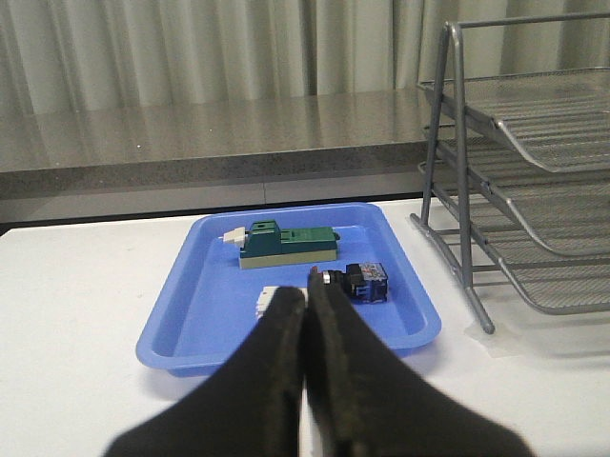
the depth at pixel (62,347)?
46.0 centimetres
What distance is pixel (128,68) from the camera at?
120.3 centimetres
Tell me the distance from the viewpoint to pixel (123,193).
75.3 centimetres
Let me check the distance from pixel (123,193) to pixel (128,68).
58.3 centimetres
